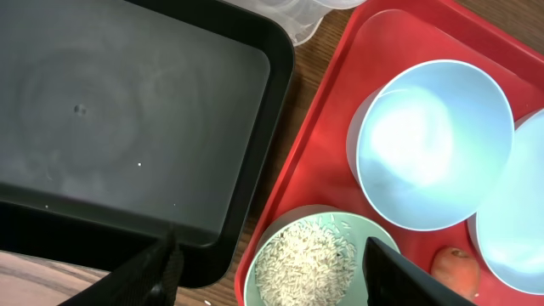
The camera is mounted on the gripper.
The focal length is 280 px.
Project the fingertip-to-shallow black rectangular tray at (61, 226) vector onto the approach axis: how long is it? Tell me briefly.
Approx. 9.0 cm.
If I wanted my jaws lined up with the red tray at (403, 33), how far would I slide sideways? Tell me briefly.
Around 10.6 cm to the right.
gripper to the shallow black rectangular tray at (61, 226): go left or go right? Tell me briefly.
left
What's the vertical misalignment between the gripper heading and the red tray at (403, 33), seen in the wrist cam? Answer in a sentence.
You need 6.2 cm up.
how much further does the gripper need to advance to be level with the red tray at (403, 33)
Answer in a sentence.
I'd say 17.1 cm.
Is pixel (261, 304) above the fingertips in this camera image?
No.
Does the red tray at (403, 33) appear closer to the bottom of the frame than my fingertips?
No.
